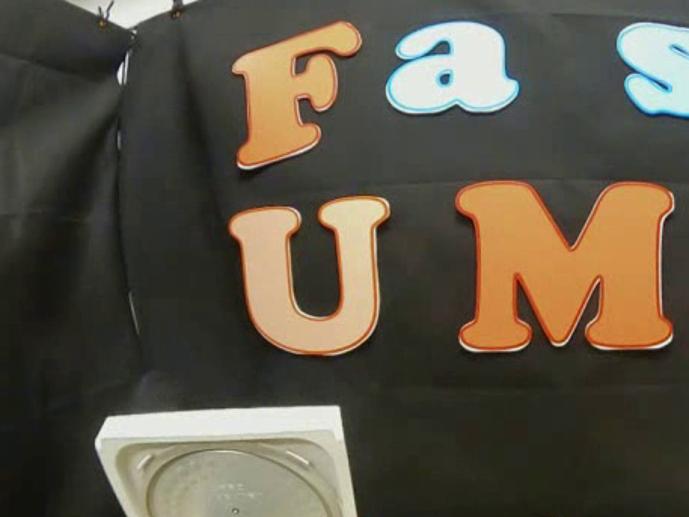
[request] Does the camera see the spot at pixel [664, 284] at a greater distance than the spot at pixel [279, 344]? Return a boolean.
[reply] false
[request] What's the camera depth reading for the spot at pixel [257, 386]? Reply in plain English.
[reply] Estimated at 0.942 metres.
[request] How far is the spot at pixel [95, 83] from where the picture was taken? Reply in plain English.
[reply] Around 1.008 metres.
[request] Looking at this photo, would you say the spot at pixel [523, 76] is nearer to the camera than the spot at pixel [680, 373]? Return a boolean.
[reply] false
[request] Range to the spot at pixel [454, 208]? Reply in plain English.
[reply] That's 0.787 metres.
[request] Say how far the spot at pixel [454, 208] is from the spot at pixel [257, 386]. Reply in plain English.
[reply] It's about 0.551 metres.
